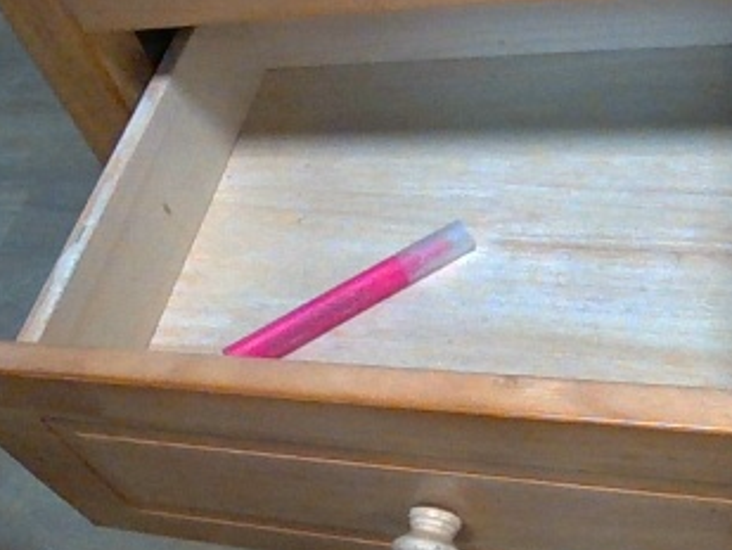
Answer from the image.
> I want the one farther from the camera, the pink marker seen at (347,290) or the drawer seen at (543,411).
the pink marker
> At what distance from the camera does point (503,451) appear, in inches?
10.8 in
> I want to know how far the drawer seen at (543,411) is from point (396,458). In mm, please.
60 mm
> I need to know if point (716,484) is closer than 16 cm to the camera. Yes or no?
no
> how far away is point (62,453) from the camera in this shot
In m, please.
0.361 m
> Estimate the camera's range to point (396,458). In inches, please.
11.7 in
